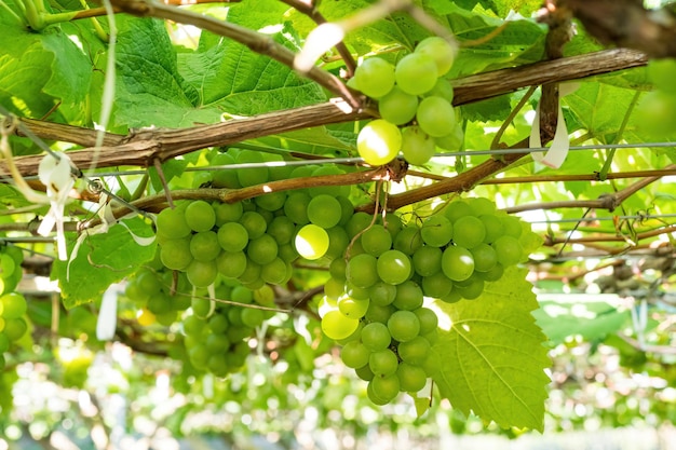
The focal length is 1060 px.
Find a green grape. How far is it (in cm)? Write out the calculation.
Position in the image: (379, 141)
Opposite edges: (364, 160), (394, 125)
Size in pixels = √((394 − 364)² + (160 − 125)²) = 46 px
Actual size ≈ 2.4 cm
Depth = focal length × actual size ÷ size in pixels = 1060 × 2.4 ÷ 46 = 55.3 cm
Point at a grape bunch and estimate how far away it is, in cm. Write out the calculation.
Position in the image: (404, 286)
Opposite edges: (341, 357), (495, 206)
Size in pixels = √((495 − 341)² + (357 − 206)²) = 216 px
Actual size ≈ 13.5 cm
Depth = focal length × actual size ÷ size in pixels = 1060 × 13.5 ÷ 216 = 66.2 cm
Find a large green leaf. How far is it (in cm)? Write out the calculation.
Position in the image: (496, 355)
Opposite edges: (491, 284), (502, 426)
Size in pixels = √((502 − 491)² + (426 − 284)²) = 142 px
Actual size ≈ 10.4 cm
Depth = focal length × actual size ÷ size in pixels = 1060 × 10.4 ÷ 142 = 77.6 cm
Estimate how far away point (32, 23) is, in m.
0.683
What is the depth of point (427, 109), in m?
0.538
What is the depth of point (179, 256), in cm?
67.1
